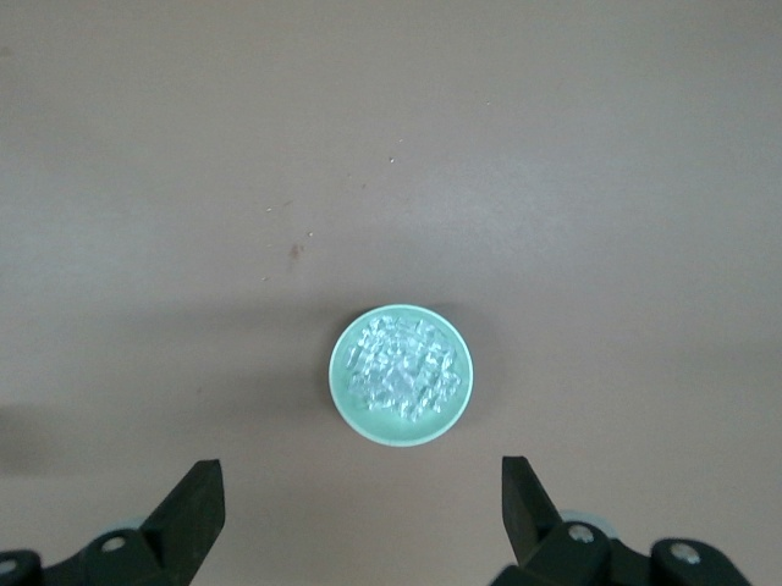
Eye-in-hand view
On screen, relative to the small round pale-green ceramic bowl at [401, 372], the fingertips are lower.
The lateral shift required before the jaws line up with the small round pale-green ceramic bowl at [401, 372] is 2.1 cm right.
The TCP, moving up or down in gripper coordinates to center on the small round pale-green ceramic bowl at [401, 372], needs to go 5.3 cm down.
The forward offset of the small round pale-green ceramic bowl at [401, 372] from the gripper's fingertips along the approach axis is 30.3 cm.
